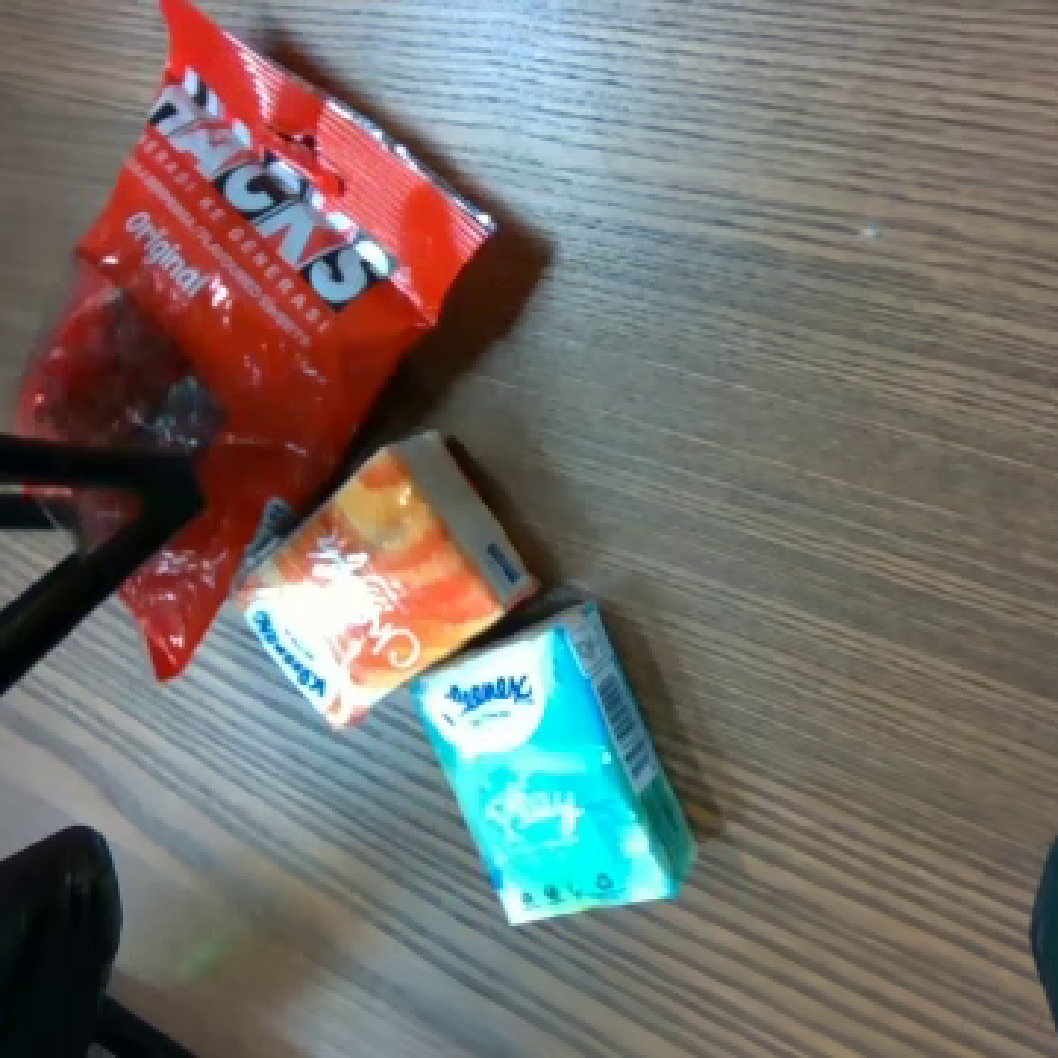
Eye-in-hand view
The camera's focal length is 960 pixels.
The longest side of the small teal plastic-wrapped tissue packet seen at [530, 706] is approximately seventy-three millimetres.
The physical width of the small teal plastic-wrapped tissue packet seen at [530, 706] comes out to fifty-two millimetres.
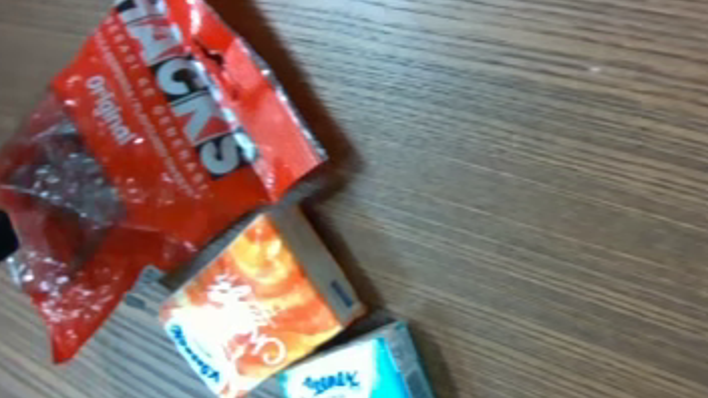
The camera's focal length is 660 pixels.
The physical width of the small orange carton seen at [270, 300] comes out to fifty millimetres.
